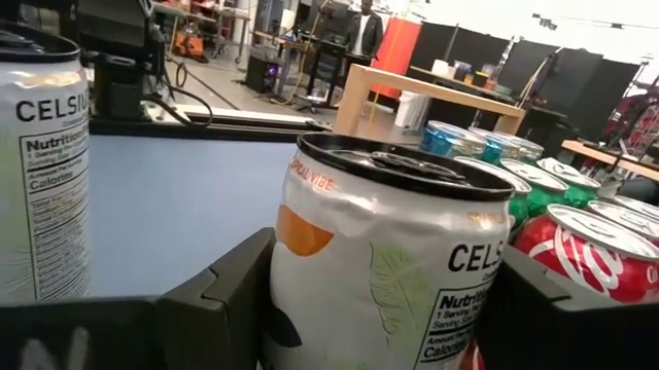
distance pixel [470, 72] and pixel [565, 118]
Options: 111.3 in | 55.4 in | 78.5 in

78.5 in

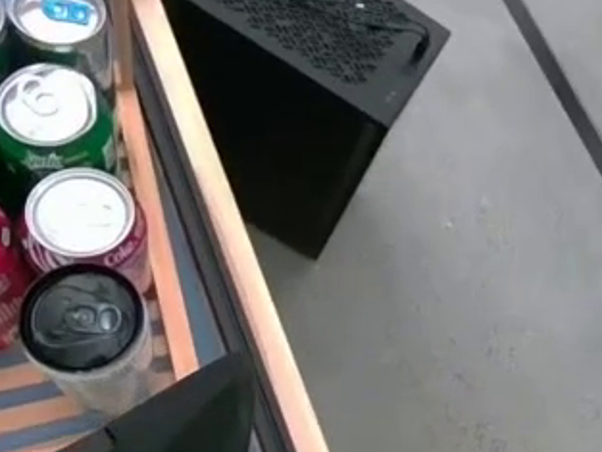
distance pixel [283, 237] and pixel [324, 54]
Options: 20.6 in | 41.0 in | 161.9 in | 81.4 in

20.6 in

